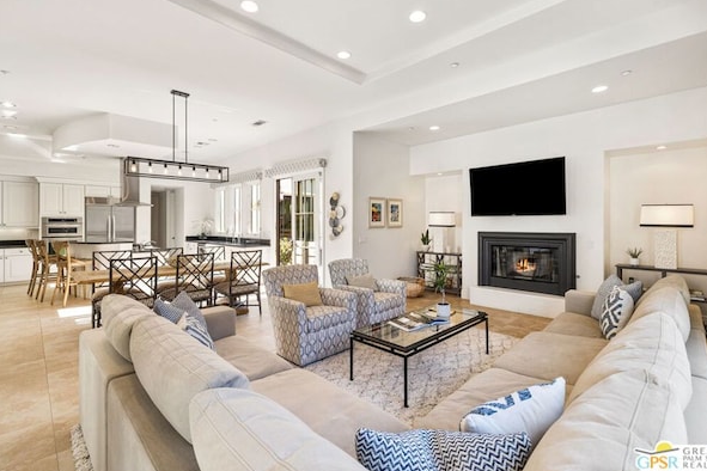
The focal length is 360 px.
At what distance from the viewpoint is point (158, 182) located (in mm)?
9398

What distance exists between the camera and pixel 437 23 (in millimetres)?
3161

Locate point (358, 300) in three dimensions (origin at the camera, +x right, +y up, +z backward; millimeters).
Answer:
(57, -733, -4103)

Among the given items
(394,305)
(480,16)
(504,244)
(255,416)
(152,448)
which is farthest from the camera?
(504,244)

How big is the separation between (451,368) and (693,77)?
385 cm

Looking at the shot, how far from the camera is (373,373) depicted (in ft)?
10.7

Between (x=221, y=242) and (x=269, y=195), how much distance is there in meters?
2.52

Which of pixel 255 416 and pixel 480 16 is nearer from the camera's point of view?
pixel 255 416

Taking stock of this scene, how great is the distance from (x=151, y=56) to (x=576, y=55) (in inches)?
165

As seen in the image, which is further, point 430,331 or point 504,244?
point 504,244

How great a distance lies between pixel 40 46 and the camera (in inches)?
137

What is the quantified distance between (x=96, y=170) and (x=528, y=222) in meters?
9.58

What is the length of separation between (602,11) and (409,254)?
185 inches

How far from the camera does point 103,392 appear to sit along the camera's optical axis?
1660 mm

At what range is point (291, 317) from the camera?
3.38 meters

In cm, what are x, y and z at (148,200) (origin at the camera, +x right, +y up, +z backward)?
(-480, 83, -862)

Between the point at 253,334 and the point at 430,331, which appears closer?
the point at 430,331

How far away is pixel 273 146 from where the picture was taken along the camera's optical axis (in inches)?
296

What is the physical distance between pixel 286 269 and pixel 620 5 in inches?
150

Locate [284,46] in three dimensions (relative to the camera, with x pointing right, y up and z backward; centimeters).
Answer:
(-67, 184, -350)

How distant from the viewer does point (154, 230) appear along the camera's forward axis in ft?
37.4

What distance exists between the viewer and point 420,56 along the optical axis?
12.3 ft

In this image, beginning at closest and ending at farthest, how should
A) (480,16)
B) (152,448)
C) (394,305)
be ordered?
(152,448)
(480,16)
(394,305)
